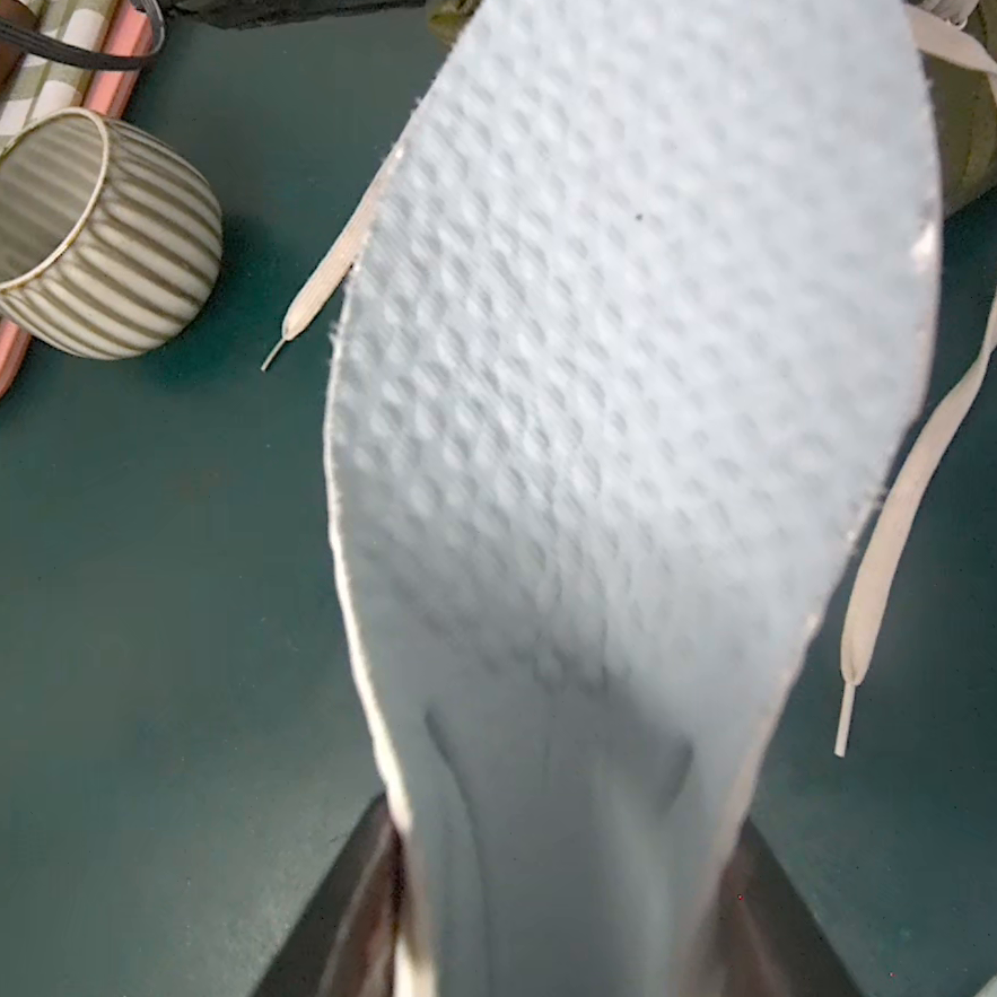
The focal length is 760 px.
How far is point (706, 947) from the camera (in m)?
0.073
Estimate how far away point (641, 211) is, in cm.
7.6
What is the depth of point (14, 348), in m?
0.414
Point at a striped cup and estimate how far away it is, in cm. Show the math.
Position in the image: (82, 251)
Edge pixels: (41, 339), (141, 130)
Span in pixels = sqrt((141 - 41)**2 + (339 - 130)**2) = 232 px
True span ~ 9.9 cm
Depth = focal length * true span / span in pixels = 760 * 9.9 / 232 = 32.4 cm
